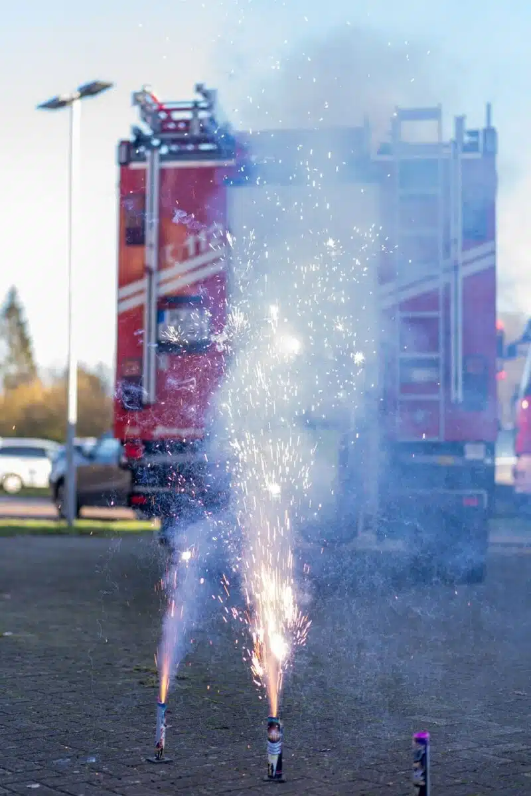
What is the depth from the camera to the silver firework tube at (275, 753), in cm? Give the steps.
Edges: (274, 717), (275, 781)
Real size parallel to the image plane: about 26.2 cm
Size in pixels = sqrt((275 - 274)^2 + (781 - 717)^2) = 64 px
Focal length: about 1210 px
Distance from the camera = focal length * real size / size in pixels = 1210 * 26.2 / 64 = 495.3 cm
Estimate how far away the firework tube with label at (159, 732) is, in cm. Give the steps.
Edges: (165, 703), (154, 763)
Real size parallel to the image plane: about 27.3 cm
Size in pixels = sqrt((165 - 154)^2 + (763 - 703)^2) = 61 px
Distance from the camera = focal length * real size / size in pixels = 1210 * 27.3 / 61 = 541.5 cm
